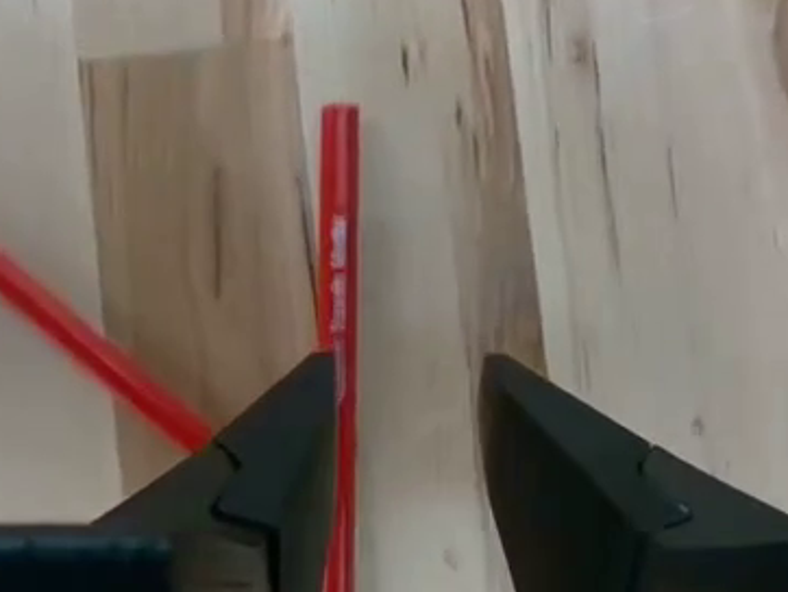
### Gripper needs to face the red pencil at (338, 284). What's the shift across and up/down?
0.5 inches to the left, 0.2 inches up.

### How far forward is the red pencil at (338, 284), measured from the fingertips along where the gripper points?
Approximately 1.3 inches.

